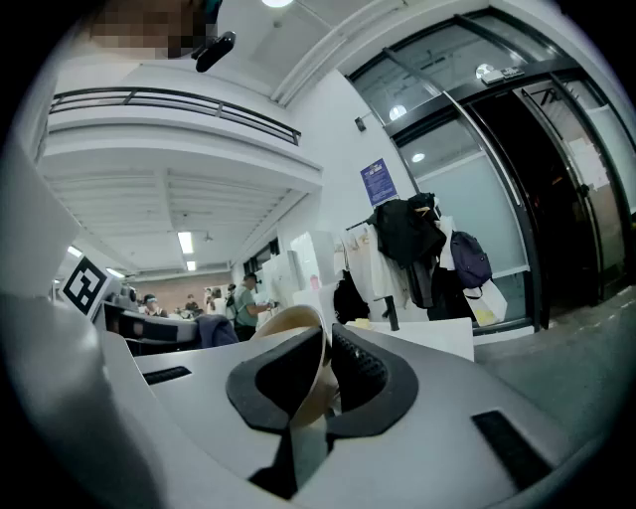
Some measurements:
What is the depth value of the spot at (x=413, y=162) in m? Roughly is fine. 1.5 meters
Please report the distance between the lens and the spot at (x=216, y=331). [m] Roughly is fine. 0.2 meters
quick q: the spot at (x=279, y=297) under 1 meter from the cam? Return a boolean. false
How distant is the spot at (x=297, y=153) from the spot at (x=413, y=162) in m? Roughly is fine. 1.5 meters
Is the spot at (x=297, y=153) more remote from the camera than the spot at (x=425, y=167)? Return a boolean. true
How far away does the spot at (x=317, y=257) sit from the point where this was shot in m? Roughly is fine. 1.7 meters
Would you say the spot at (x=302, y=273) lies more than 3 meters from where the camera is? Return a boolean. false
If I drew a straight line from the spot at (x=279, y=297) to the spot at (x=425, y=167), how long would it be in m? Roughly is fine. 2.5 meters
